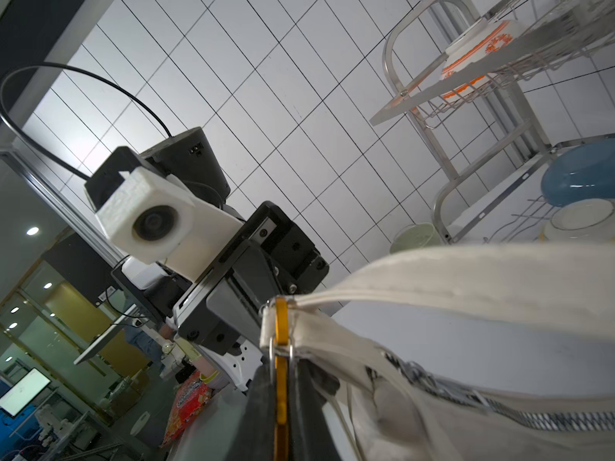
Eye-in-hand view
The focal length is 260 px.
what is distance of pixel (185, 386) to the camera
(Unit: centimetres) I'd say 95.5 cm.
When you look at this picture and think about how far things are from the camera, which would you say is nearer, pixel (264, 264) or pixel (304, 62)? Pixel (264, 264) is nearer.
What's the z-distance of pixel (566, 86) from the camera in centimetres? Depth: 55.0 cm.
Please report the distance between the lens and pixel (413, 163). (Unit: centimetres) 72.7 cm.
I want to know how far pixel (416, 179) is from the camera. (Unit: centimetres) Estimated at 73.8 cm.
what is distance between pixel (164, 441) and pixel (566, 86)
(Unit: centimetres) 134.5 cm
Range to pixel (164, 441) in centimetres? Maybe 80.1 cm.
I'm wondering how far pixel (413, 163) is from pixel (264, 264). (Unit: centimetres) 67.8 cm
